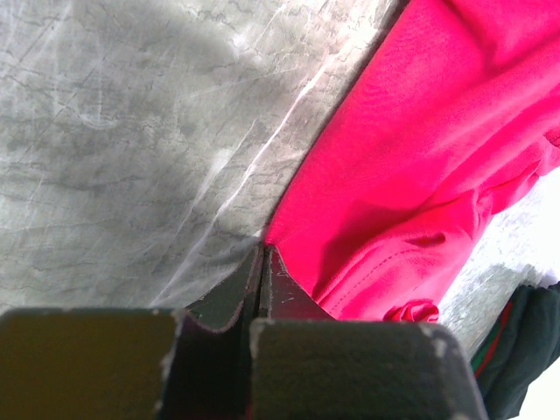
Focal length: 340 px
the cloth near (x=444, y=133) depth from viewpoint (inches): 6
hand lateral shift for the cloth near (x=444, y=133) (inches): right: 3
